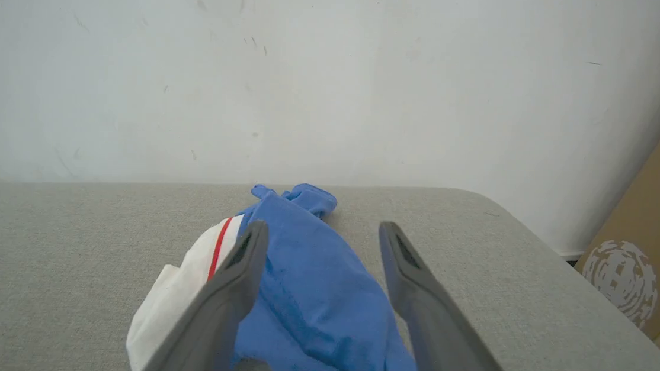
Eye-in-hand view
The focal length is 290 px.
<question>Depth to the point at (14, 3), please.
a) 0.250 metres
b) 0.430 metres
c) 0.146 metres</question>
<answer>b)</answer>
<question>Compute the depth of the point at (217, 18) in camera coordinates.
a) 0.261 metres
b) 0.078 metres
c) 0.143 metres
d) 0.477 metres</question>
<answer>d)</answer>
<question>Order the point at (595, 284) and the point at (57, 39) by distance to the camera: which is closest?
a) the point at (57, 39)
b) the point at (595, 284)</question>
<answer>a)</answer>
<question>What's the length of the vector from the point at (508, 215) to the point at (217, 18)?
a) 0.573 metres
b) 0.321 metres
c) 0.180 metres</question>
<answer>a)</answer>
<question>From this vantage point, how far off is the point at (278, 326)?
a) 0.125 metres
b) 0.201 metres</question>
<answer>b)</answer>
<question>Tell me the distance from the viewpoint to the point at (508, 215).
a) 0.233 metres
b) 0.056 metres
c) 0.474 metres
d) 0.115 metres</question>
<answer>c)</answer>
